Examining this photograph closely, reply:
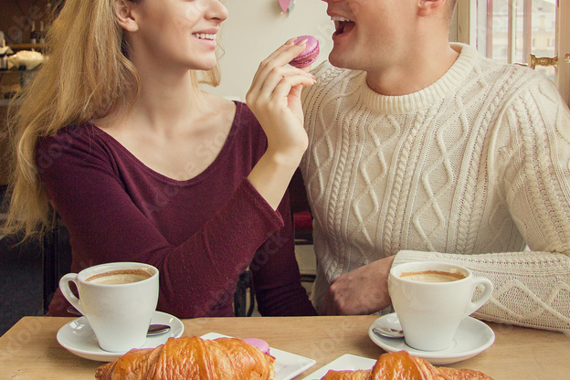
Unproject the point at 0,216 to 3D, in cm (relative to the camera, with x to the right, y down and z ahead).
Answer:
(-258, 24, 581)

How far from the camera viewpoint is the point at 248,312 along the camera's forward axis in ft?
9.46

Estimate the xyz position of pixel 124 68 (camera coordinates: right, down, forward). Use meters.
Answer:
(-0.39, -0.30, 1.57)

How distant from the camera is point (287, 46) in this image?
1.24 meters

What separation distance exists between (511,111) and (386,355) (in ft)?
2.15

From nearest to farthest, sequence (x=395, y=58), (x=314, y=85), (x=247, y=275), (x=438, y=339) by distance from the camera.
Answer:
(x=438, y=339), (x=395, y=58), (x=314, y=85), (x=247, y=275)

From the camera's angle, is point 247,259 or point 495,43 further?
point 495,43

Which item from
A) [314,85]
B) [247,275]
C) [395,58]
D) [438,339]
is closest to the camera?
[438,339]

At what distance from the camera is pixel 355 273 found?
3.78ft

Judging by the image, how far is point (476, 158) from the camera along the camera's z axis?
1.24 meters

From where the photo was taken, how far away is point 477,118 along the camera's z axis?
4.11ft

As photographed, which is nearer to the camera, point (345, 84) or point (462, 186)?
point (462, 186)

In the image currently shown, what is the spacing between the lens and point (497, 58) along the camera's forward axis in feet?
6.60

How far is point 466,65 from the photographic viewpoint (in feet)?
4.37

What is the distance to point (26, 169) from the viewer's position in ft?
4.73

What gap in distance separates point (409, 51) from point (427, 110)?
0.13 m

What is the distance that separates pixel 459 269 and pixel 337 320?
0.22m

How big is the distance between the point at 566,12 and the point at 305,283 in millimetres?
2176

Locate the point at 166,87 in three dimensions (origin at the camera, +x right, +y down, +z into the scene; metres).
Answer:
(-0.29, -0.25, 1.58)

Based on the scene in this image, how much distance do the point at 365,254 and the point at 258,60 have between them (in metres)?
2.52

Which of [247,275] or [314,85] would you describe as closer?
[314,85]

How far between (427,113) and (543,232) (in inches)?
13.2

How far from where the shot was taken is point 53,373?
33.8 inches
